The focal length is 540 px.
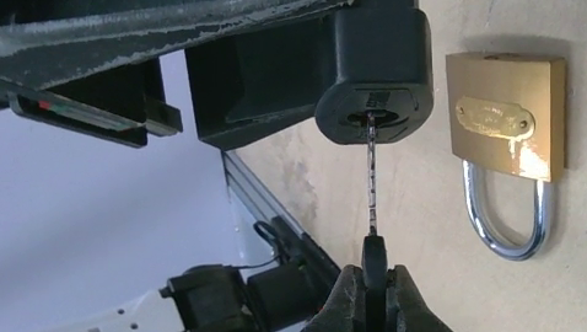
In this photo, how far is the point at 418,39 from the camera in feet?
0.37

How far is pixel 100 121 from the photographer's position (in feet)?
0.55

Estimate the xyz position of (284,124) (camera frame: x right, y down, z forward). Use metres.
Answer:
(-0.002, -0.014, 0.189)

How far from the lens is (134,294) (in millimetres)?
818

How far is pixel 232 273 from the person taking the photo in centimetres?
51.9

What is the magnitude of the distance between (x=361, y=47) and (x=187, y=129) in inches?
26.17

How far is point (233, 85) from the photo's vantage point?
0.19 m

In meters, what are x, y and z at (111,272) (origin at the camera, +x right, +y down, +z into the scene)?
(-0.253, 0.151, 0.790)

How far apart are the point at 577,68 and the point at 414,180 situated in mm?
148

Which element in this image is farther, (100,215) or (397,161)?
(100,215)

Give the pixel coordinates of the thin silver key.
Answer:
(372, 181)

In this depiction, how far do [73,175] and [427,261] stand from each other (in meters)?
0.52

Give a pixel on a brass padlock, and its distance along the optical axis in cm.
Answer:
[506, 119], 22.0 cm

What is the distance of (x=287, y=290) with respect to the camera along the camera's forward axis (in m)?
0.52

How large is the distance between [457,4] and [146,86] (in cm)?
15.3

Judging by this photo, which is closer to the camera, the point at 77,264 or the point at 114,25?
the point at 114,25

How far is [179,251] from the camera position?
32.43 inches

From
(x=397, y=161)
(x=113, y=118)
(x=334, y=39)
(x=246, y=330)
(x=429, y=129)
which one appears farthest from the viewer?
(x=246, y=330)

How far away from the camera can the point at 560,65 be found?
199 millimetres
